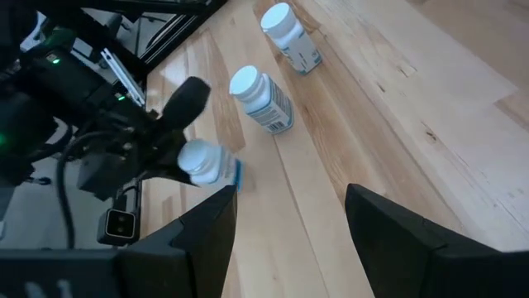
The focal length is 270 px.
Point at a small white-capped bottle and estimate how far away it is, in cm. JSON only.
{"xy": [282, 26], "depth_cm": 31.5}
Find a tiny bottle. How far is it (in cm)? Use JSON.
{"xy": [212, 165], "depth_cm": 29.9}
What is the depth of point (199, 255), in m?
0.06
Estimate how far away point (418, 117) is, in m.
0.26
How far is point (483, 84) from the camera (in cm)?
23.9
